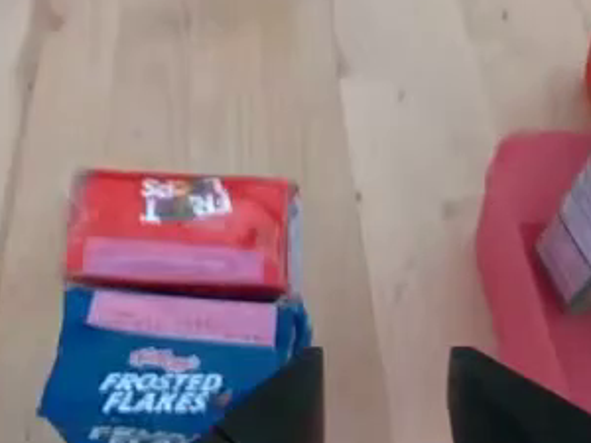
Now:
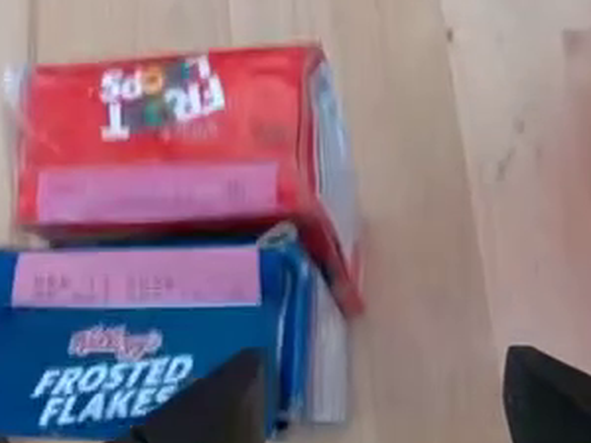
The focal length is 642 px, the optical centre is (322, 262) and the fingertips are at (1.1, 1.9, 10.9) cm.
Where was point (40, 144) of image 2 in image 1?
[91, 220]
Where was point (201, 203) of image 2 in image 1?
[210, 274]
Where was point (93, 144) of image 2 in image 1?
[133, 224]
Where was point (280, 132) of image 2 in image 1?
[268, 234]
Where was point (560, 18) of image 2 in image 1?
[439, 192]
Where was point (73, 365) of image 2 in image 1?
[131, 371]
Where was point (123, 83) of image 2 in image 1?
[158, 187]
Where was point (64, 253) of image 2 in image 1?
[128, 294]
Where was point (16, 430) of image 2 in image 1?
[81, 414]
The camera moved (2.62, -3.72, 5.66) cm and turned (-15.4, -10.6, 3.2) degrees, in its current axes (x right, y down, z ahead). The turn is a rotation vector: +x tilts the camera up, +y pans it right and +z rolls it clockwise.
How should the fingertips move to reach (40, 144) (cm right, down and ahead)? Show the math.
Match in image 1: (91, 220)
Lens distortion: small
Corrected for the turn = (91, 220) rotated by (15.4, 10.6, -3.2) degrees = (204, 55)
Parallax in x = 204 - 40 = 164 px
Pixels from centre = 204 - 322 = -118 px
Depth = (focal length * move right - pixels from centre * move ahead) / parallax = (642 * 2.62 - (-118) * 5.66) / 164 = (1682.04 - (-667.88)) / 164 = 2349.92 / 164 = 14.3 cm
Right of the camera = (x - centre x) * depth / focal length = (40 - 322) * 14.3 / 642 = -6.3 cm
Down from the camera = (y - centre y) * depth / focal length = (144 - 262) * 14.3 / 642 = -2.6 cm
Offset = (right, down, depth) - fingertips = (-6.3, -2.6, 14.3) - (1.1, 1.9, 10.9) = (-7.4, -4.5, 3.4) cm
If I closed now, would that point be between the fingertips? no
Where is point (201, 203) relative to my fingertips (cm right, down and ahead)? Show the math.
Match in image 1: (210, 274)
Lens distortion: small
Corrected for the turn = (210, 274) rotated by (15.4, 10.6, -3.2) degrees = (325, 102)
Parallax in x = 325 - 201 = 124 px
Pixels from centre = 325 - 322 = 3 px
Depth = (focal length * move right - pixels from centre * move ahead) / parallax = (642 * 2.62 - 3 * 5.66) / 124 = (1682.04 - 16.98) / 124 = 1665.06 / 124 = 13.4 cm
Right of the camera = (x - centre x) * depth / focal length = (201 - 322) * 13.4 / 642 = -2.5 cm
Down from the camera = (y - centre y) * depth / focal length = (203 - 262) * 13.4 / 642 = -1.2 cm
Offset = (right, down, depth) - fingertips = (-2.5, -1.2, 13.4) - (1.1, 1.9, 10.9) = (-3.6, -3.1, 2.5) cm
If I closed now, would that point be between the fingertips? no
